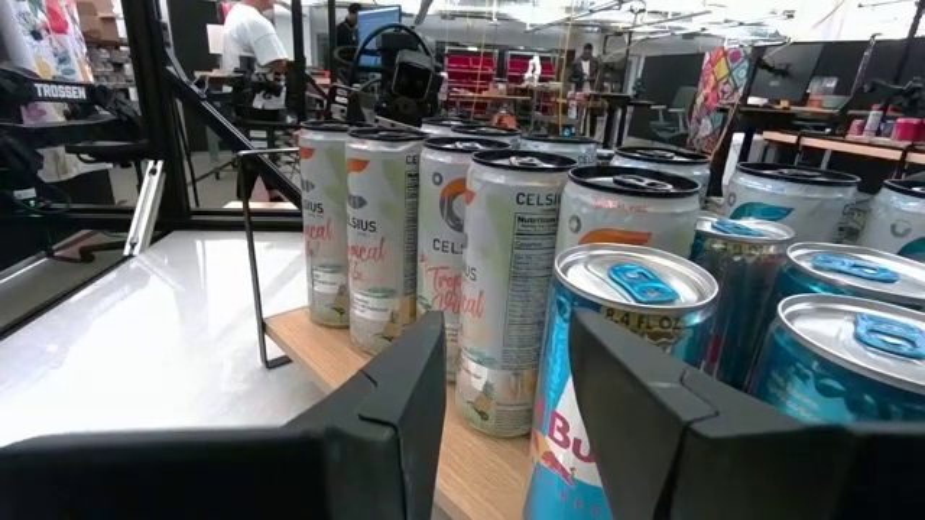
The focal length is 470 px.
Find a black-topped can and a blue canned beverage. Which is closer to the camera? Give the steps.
Black-topped can: at (630, 207), depth ≈ 17.5 cm
Blue canned beverage: at (638, 283), depth ≈ 14.7 cm
Depths: 14.7 < 17.5
Closer to the camera: blue canned beverage
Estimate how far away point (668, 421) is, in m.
0.06
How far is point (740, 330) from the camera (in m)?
0.20
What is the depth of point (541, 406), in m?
0.16
